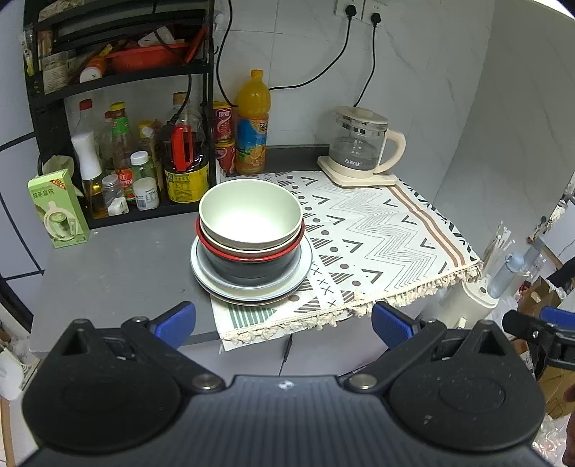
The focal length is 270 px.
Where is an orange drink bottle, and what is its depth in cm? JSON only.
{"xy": [252, 122], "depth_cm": 59.5}
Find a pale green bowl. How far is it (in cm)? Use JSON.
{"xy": [250, 216], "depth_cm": 43.7}
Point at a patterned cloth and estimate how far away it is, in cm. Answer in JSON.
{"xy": [377, 230], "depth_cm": 58.4}
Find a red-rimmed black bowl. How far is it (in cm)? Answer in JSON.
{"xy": [252, 260], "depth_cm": 34.1}
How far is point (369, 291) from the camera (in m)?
0.451
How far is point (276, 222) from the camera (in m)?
0.431
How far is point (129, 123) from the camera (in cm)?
52.9
